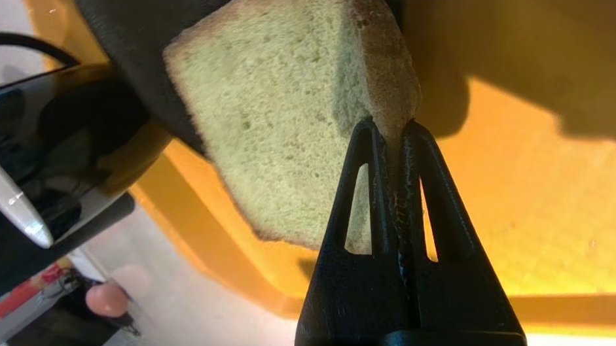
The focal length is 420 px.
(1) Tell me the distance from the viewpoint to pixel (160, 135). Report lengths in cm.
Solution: 27.9
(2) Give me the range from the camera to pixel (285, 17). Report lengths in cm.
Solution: 14.0
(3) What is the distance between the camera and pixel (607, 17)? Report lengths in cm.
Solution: 10.6
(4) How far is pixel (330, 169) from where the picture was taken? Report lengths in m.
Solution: 0.158
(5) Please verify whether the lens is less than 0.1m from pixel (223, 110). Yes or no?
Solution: No
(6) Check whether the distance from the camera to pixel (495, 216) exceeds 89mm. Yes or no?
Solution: Yes
